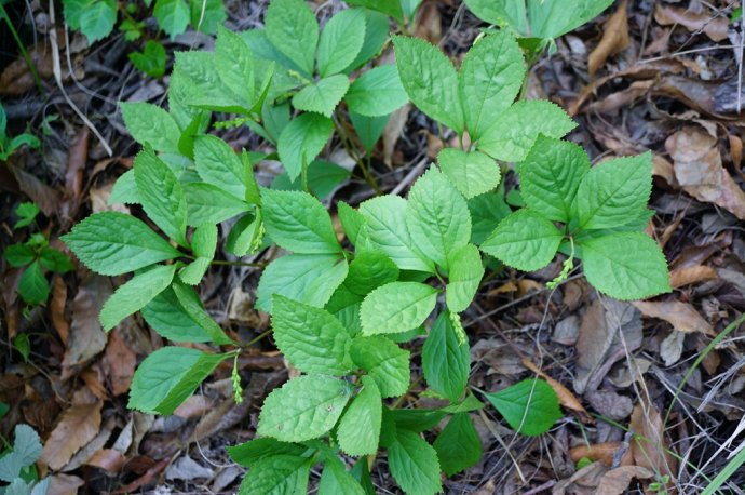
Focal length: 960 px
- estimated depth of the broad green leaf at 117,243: 67.6 centimeters.
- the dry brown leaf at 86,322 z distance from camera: 85.7 centimeters.
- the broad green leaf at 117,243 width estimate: 4.4 centimeters.
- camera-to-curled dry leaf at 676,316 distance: 70.8 centimeters.
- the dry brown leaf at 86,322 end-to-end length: 9.6 centimeters.
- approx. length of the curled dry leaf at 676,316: 6.1 centimeters.
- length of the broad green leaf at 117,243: 8.4 centimeters.
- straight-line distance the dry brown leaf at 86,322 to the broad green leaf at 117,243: 20.9 centimeters.
